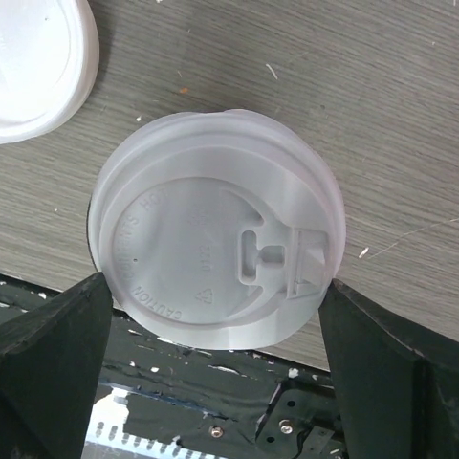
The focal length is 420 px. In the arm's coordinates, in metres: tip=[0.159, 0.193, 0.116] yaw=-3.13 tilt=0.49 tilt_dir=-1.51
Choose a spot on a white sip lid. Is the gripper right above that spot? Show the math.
White sip lid: pixel (218, 229)
Going straight down, the gripper lands at: (215, 284)
Offset right in the image ~ 0.002 m
Offset up in the image ~ 0.025 m
Image right, in the arm's axes = (cos(yaw), sin(yaw)) = (cos(-3.13), sin(-3.13)) = (-1.000, -0.012)
Image up, in the arm's axes = (-sin(yaw), cos(yaw)) = (0.012, -1.000)
Move = offset right * image right + offset up * image up = 0.002 * (-1.000, -0.012) + 0.025 * (0.012, -1.000) = (-0.002, -0.025) m
New position = tip + move = (0.159, 0.193) + (-0.002, -0.025) = (0.157, 0.168) m
Distance to move = sqrt((-0.002)**2 + (-0.025)**2) = 0.025 m
Lined up (within 0.02 m)? 0.025 >= 0.02, so no
